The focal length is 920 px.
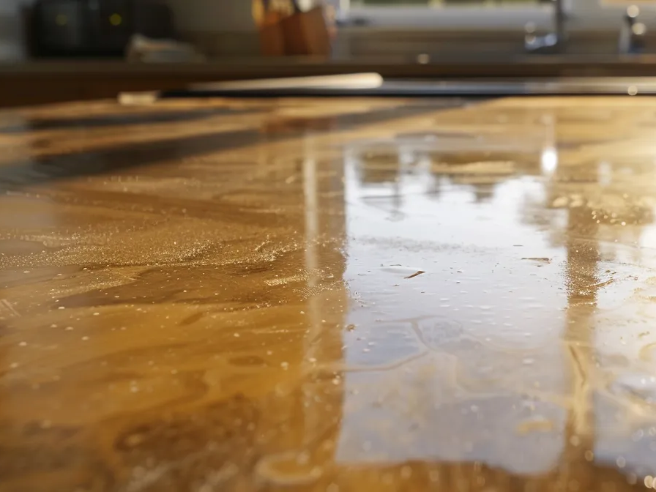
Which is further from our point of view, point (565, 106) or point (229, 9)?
point (229, 9)

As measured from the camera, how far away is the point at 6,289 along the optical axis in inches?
9.8

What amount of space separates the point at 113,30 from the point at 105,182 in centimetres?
288

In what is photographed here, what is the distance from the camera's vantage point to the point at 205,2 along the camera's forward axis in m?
3.45

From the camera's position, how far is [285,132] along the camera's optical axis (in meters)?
0.79

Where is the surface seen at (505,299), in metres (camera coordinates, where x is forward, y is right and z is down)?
(0.22, 0.04, 0.01)

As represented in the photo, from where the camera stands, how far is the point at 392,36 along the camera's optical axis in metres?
3.37

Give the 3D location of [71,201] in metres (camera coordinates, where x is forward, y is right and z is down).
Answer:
(0.41, -0.11, -0.02)

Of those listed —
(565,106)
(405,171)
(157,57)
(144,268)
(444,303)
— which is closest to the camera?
(444,303)

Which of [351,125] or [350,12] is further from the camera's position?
[350,12]

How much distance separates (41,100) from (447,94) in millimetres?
2009

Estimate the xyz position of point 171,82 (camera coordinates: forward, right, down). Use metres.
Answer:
(2.93, -0.48, -0.51)

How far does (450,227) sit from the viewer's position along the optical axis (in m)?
0.33

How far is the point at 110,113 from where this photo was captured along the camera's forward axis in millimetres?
1082

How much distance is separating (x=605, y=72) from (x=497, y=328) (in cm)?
254

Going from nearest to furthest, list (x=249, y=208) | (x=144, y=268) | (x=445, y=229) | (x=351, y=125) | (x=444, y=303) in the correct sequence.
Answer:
(x=444, y=303), (x=144, y=268), (x=445, y=229), (x=249, y=208), (x=351, y=125)

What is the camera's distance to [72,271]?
271 millimetres

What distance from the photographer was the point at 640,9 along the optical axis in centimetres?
315

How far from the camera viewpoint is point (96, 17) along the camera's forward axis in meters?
3.19

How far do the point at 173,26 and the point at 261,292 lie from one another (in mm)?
3369

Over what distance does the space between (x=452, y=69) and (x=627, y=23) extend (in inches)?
29.6

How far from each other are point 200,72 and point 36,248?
8.69ft

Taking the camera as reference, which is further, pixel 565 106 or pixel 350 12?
pixel 350 12
